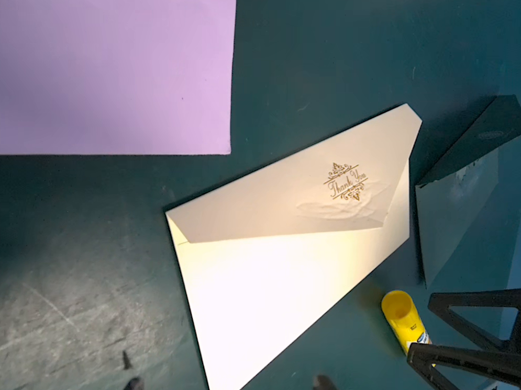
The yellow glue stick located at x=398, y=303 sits 23.9cm from the gripper's fingertips.
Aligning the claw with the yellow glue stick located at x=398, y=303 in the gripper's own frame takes 13.7cm to the right and 12.7cm down.
